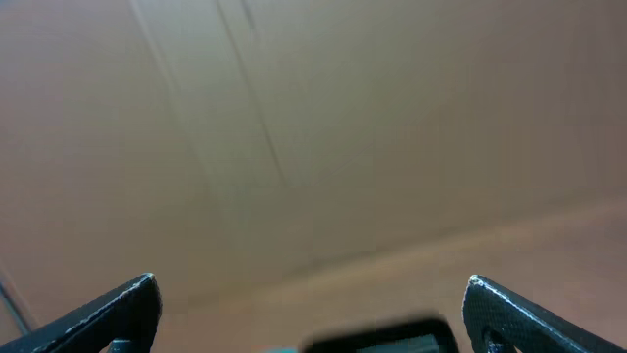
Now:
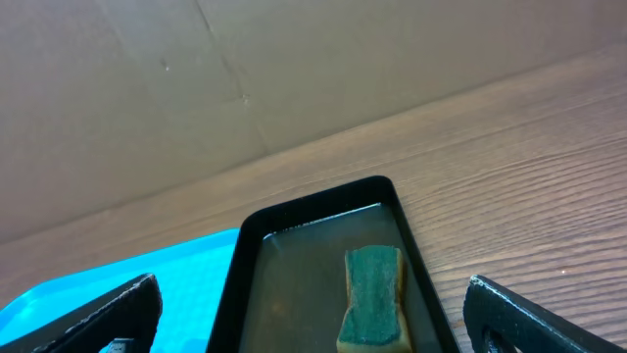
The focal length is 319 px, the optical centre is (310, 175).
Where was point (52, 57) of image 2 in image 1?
[149, 179]
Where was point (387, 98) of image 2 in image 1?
[435, 222]
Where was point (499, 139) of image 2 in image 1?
[556, 279]
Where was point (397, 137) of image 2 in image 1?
[448, 265]
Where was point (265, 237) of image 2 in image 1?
out of view
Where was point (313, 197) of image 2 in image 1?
[369, 330]
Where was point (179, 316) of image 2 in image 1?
out of view
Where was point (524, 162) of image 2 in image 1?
[588, 310]
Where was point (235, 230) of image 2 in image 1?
out of view
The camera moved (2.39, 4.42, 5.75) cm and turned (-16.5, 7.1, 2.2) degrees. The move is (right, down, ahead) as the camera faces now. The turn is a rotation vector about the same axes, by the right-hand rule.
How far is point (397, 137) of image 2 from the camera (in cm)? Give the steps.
Same point in image 1: (448, 265)
Lens distortion: small
With the camera's turn undone = (448, 265) rotated by (16.5, -7.1, -2.2) degrees = (401, 165)
Disparity in y = 165 - 137 = 28 px
Pixels from centre = 165 - 175 = -10 px
Depth = (focal length × move down - pixels from centre × move ahead) / disparity = (319 × 4.42 - (-10) × 5.75) / 28 = (1409.98 - (-57.5)) / 28 = 1467.48 / 28 = 52.4 cm
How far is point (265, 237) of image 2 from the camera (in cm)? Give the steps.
Same point in image 1: out of view, so can't triangulate
Depth ≈ 40.9 cm
